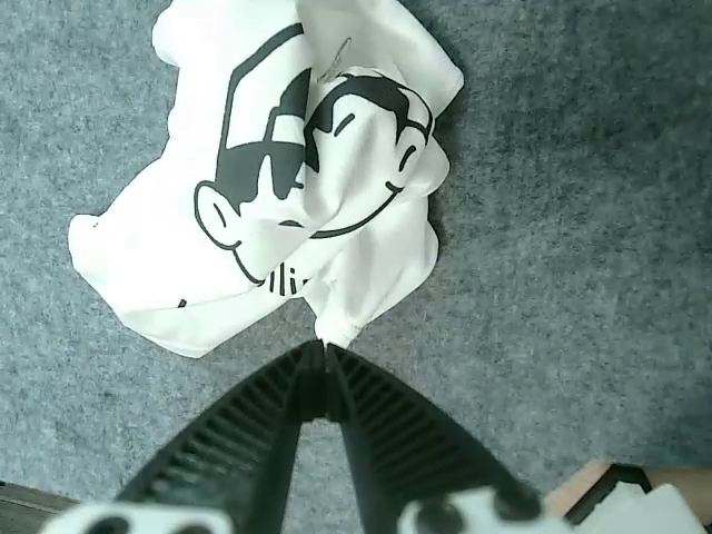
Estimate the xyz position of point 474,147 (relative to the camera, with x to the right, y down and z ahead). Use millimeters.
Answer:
(56, -56, 232)

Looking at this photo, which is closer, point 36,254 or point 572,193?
point 572,193

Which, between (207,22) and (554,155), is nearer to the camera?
(207,22)

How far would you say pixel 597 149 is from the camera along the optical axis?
221mm

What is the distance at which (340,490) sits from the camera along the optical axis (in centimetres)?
28.0

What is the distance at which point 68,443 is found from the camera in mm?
319

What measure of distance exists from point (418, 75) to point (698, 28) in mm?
115

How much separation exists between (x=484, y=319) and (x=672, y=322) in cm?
8.1

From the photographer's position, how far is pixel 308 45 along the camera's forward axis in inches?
6.48

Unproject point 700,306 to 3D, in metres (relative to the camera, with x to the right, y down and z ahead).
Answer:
(0.153, 0.017, 0.222)

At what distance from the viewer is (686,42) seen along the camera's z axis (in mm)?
206

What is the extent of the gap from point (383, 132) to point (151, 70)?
0.509ft

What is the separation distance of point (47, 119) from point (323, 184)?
0.670ft

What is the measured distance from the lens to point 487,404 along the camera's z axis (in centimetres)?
25.2

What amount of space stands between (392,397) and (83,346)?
0.261 meters

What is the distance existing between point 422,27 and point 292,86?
81 mm

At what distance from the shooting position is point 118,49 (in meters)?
0.266

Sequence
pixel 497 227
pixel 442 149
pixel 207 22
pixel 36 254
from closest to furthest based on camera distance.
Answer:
pixel 207 22 → pixel 442 149 → pixel 497 227 → pixel 36 254

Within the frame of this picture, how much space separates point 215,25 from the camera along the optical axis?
17.6 centimetres

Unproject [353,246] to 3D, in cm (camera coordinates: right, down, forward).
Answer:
(0.0, -1.0, 22.9)

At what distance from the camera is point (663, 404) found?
0.755 feet

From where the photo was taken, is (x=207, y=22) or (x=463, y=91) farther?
(x=463, y=91)

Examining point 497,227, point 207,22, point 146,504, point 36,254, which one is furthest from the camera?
point 36,254
